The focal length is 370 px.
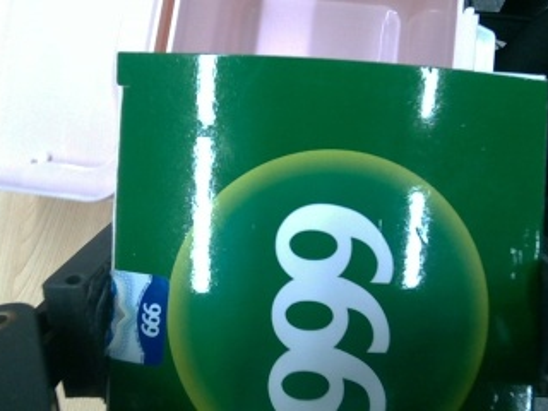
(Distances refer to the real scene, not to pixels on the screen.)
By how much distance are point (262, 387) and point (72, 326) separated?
3.7cm

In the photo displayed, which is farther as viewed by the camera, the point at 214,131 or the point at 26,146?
the point at 26,146

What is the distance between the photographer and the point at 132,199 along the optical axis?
0.07 metres

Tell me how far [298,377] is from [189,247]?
0.03 m

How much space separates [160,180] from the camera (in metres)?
0.07

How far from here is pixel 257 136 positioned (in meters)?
0.07

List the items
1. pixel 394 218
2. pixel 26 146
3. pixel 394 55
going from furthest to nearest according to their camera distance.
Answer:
1. pixel 394 55
2. pixel 26 146
3. pixel 394 218

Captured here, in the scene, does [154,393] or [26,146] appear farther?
[26,146]

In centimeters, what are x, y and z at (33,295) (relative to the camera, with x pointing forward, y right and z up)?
(31.8, -21.0, -7.8)

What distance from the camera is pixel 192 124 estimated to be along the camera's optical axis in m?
0.07

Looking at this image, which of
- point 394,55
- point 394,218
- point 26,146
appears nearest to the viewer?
point 394,218

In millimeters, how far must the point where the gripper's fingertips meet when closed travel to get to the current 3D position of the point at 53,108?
222

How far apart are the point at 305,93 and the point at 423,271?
0.131 feet

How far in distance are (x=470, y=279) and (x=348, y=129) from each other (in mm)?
36

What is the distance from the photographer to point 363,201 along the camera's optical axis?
70mm

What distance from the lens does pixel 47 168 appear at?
0.23 m

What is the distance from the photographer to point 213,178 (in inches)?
2.77

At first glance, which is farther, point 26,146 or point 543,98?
point 26,146

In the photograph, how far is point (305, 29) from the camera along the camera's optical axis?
0.33 meters

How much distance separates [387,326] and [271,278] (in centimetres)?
2.4

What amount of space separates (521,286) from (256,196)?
0.05 m

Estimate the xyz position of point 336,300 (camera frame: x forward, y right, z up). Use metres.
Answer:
(0.070, 0.012, -0.018)

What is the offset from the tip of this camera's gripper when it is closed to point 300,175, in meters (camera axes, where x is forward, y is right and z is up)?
(-0.044, -0.003, 0.013)

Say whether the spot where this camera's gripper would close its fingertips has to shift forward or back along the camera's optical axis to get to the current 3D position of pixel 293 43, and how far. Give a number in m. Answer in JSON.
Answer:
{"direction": "forward", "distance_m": 0.214}

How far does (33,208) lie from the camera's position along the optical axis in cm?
32.6

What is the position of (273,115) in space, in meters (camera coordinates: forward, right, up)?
(0.070, 0.000, 0.017)

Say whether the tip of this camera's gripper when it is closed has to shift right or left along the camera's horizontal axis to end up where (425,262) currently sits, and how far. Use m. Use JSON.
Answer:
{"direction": "right", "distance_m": 0.020}
